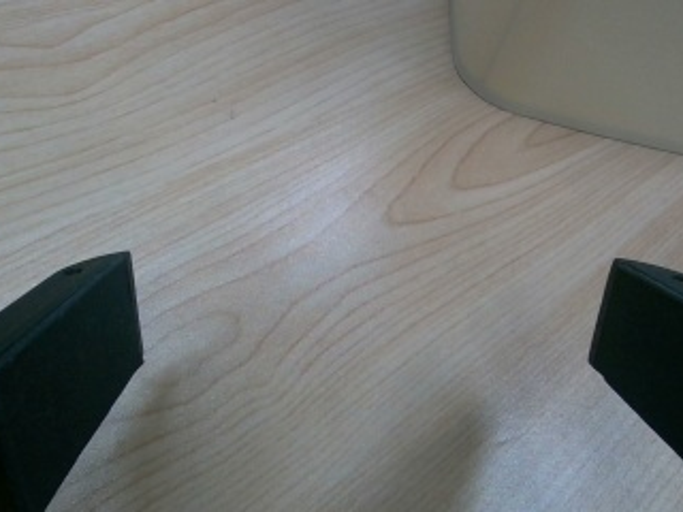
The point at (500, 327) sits one hundred twenty-eight millimetres from the camera.
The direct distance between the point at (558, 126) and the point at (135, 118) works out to one hundred fifty-one millimetres.
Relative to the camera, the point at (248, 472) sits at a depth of ninety-eight millimetres.
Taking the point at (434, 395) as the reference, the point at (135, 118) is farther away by twenty-nine millimetres.
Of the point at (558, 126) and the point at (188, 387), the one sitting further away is the point at (558, 126).
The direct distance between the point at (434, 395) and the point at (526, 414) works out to twenty-three millimetres.
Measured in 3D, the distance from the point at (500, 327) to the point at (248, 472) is seventy-five millimetres.
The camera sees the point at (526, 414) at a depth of one hundred sixteen millimetres.
